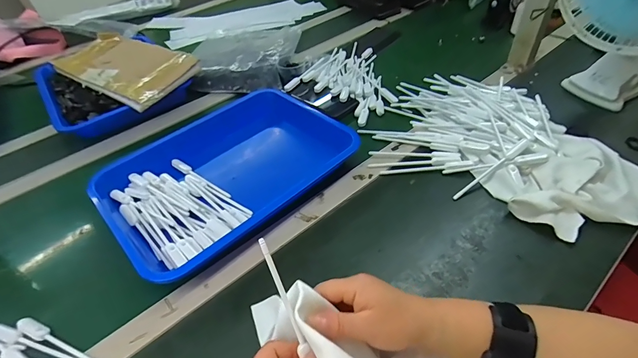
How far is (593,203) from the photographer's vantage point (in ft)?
1.50

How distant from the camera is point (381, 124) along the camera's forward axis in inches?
25.34

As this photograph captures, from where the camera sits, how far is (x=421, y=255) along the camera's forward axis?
448 millimetres

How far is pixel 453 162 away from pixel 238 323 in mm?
388

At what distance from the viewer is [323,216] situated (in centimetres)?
50.4

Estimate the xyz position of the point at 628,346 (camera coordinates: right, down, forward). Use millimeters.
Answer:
(260, 141, 295)

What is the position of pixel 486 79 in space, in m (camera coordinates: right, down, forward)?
(0.368, -0.219, 0.770)

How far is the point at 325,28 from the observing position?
3.283ft

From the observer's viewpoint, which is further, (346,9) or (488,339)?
(346,9)

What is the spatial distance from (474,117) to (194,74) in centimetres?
54.5

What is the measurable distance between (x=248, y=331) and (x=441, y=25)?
0.95m

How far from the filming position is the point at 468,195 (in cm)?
51.0

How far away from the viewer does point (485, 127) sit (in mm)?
560

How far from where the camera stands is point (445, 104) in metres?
0.63

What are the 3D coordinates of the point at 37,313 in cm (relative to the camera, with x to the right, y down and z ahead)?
(-42.4, 20.3, 52.7)

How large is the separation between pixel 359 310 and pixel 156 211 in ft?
1.10

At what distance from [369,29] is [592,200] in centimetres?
71.3

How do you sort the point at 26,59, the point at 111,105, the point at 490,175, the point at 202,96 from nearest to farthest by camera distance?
the point at 490,175
the point at 111,105
the point at 202,96
the point at 26,59

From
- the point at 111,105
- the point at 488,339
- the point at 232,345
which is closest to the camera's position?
the point at 488,339

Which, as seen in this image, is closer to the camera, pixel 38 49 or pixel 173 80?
pixel 173 80

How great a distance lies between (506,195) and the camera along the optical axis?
492 millimetres

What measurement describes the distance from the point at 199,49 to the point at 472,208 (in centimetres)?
77.6
